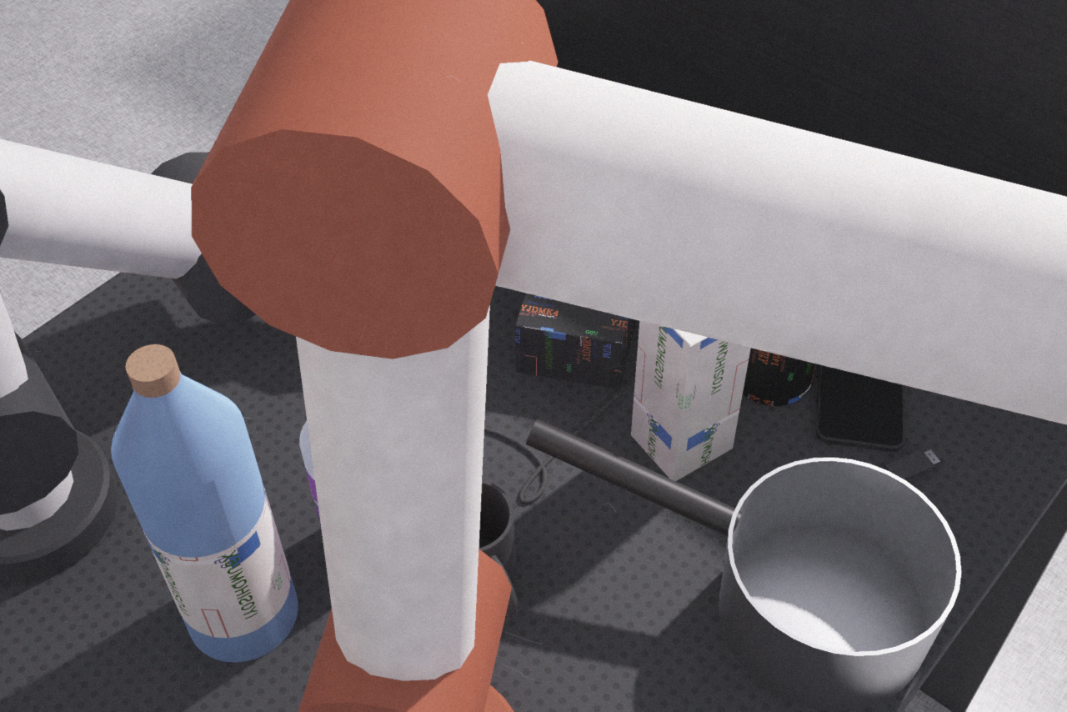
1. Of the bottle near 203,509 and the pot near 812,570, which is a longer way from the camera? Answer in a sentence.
It would be the pot.
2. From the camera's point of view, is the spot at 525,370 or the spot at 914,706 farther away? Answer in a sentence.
The spot at 914,706 is the farther one.
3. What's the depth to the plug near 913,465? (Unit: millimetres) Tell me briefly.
1103 mm or so.
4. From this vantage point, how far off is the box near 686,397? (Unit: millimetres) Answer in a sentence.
That's 1018 mm.
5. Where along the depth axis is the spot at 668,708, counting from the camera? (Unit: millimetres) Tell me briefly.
Approximately 973 mm.
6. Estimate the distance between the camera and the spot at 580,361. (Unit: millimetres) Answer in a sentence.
I'd estimate 1155 mm.
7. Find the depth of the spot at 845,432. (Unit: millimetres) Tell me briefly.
Somewhere near 1129 mm.
